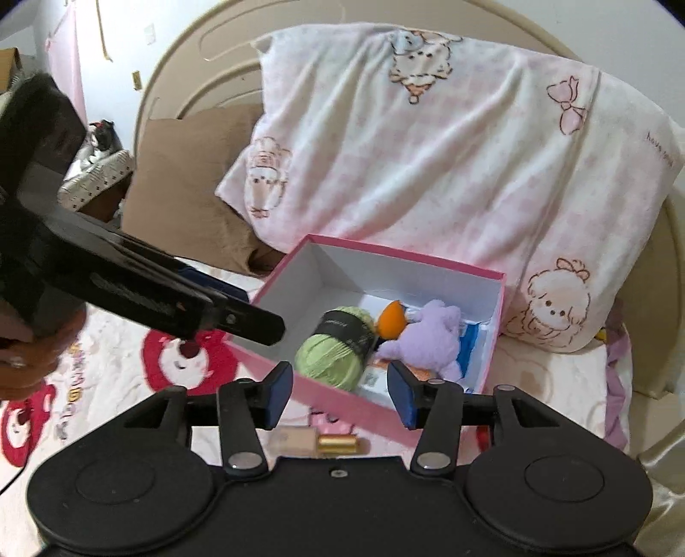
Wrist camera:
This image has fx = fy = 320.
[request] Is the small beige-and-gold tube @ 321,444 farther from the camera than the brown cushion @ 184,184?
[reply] No.
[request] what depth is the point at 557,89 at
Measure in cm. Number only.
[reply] 24.2
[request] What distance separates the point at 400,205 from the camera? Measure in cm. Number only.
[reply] 42.2
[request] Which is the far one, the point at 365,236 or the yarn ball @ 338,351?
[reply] point at 365,236
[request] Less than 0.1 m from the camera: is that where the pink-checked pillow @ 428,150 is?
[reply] No.
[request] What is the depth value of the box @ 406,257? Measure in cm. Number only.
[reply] 41.2
